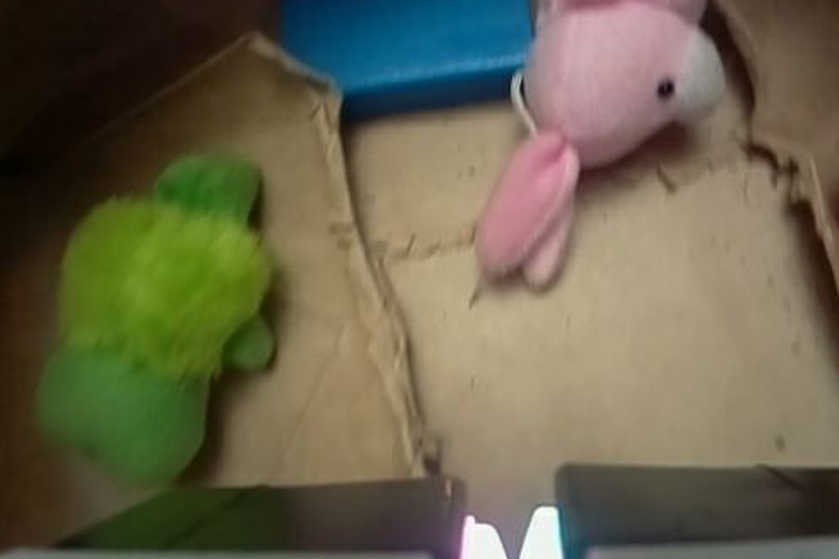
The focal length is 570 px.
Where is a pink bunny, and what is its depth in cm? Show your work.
Pixel: (624, 64)
Opposite edges: (525, 68), (709, 110)
Span in pixels = √((709 − 525)² + (110 − 68)²) = 189 px
Actual span ≈ 3.8 cm
Depth = focal length × actual span / span in pixels = 570 × 3.8 / 189 = 11.5 cm
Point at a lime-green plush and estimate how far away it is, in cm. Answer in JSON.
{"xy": [165, 274], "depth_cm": 10.6}
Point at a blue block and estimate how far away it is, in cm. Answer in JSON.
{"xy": [422, 42], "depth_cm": 12.7}
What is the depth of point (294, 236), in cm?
13.6
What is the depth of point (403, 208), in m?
0.138
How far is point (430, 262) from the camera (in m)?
0.135
